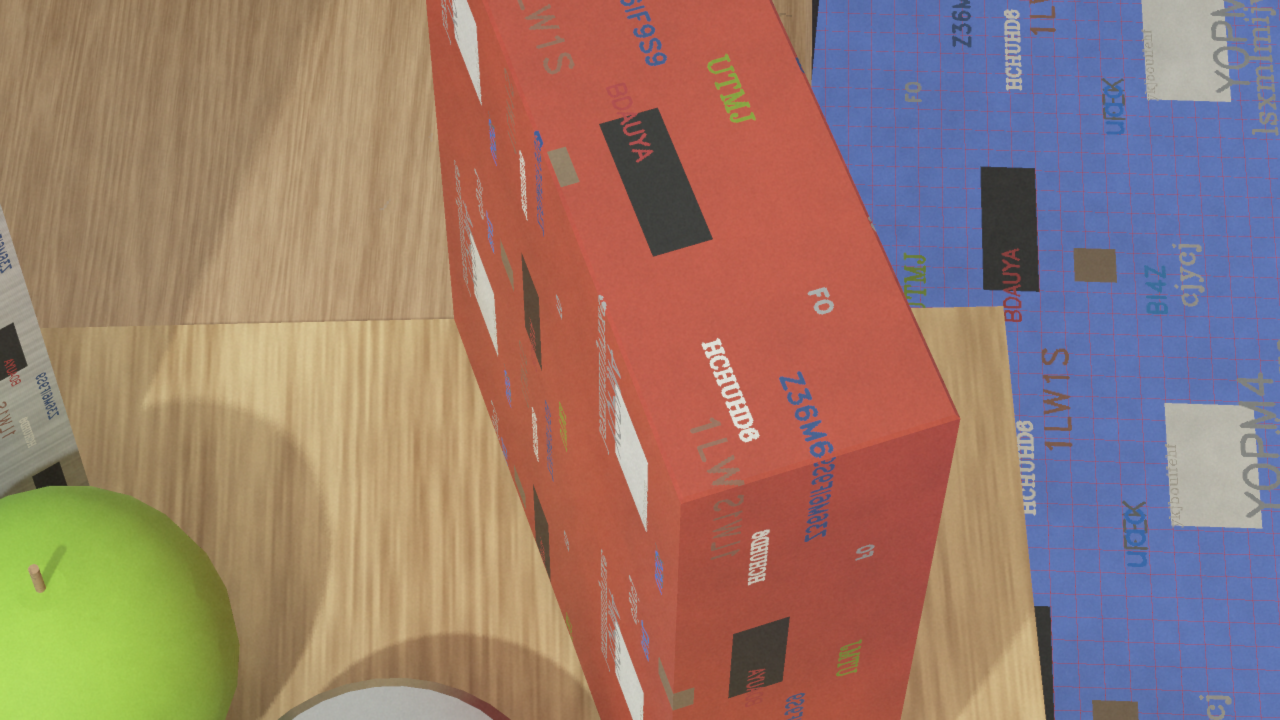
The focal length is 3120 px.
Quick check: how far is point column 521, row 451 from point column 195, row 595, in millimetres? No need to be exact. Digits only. 97
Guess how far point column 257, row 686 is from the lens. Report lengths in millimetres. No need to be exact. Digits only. 804
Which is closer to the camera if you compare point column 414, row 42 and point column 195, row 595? point column 195, row 595
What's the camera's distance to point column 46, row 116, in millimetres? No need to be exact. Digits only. 893
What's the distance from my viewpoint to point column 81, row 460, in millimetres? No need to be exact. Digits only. 806
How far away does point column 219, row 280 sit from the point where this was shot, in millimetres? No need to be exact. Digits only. 866
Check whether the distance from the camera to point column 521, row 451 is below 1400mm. yes
